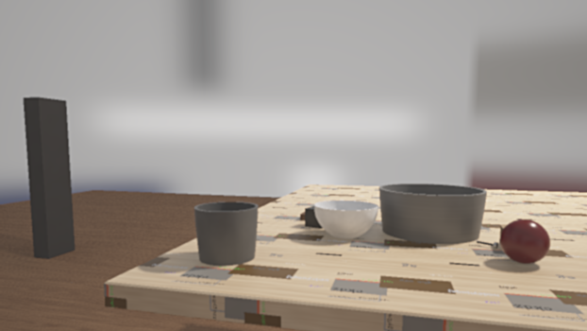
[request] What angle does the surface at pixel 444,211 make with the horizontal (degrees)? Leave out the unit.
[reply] 85
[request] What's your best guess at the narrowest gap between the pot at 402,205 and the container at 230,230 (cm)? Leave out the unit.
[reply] 22.6
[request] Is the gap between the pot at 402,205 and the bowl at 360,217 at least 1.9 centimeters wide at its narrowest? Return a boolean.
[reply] False
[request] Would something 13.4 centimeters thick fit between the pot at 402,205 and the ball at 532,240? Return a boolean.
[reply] False
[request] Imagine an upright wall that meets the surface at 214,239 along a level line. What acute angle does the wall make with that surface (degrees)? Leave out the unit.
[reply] 4
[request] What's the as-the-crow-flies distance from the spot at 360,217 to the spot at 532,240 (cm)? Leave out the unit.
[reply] 22.6
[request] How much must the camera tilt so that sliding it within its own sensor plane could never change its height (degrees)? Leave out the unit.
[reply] 87
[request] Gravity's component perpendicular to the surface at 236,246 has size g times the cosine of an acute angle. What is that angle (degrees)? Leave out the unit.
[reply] 85
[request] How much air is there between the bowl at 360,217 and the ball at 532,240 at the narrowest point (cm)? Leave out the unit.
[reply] 17.7
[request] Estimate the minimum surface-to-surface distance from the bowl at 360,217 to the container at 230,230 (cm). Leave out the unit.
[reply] 12.0
